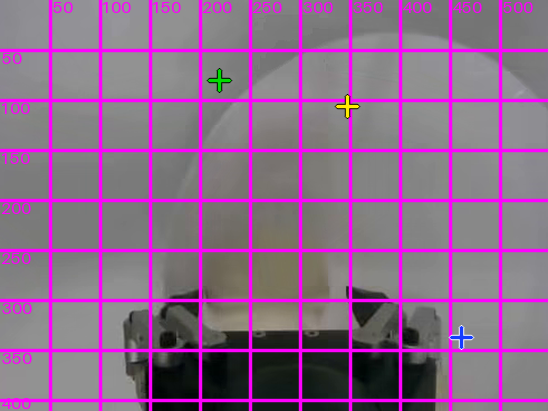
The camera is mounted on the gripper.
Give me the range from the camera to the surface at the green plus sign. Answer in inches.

Approx. 9.2 inches

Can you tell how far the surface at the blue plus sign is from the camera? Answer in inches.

Approx. 11.0 inches

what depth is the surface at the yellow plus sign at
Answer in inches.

Approx. 9.6 inches

